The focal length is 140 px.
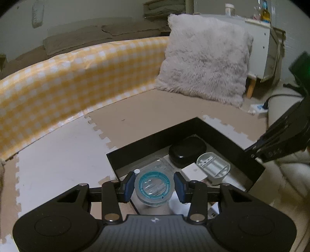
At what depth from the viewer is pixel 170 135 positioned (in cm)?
27.9

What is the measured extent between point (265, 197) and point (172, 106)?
0.386 m

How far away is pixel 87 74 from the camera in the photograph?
1.205 feet

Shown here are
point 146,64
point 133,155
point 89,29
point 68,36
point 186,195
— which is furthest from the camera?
point 89,29

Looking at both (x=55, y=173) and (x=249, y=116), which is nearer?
(x=55, y=173)

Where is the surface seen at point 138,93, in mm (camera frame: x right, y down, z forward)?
(-63, -194, 566)

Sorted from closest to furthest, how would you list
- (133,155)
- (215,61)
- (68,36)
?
(133,155), (215,61), (68,36)

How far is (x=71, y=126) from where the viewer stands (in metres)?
0.410

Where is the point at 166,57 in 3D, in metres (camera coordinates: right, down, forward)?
(0.048, -0.343, 0.526)

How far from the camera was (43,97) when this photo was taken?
0.313 metres

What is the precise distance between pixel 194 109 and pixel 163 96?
0.146 meters

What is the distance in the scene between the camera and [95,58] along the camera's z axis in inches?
14.21

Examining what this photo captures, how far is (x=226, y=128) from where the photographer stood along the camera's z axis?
1.239 ft

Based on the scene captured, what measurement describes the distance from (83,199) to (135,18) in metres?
2.386

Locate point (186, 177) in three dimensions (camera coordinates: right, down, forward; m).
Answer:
(0.054, 0.062, 0.240)

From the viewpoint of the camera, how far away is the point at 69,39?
1038mm

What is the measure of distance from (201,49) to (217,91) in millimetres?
170

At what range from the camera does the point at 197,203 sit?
73 mm

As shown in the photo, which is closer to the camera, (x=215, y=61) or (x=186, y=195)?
(x=186, y=195)

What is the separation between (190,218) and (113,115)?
0.430m

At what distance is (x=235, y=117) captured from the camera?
424 mm

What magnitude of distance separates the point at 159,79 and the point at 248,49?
16.34 inches

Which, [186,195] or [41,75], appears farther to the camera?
[41,75]
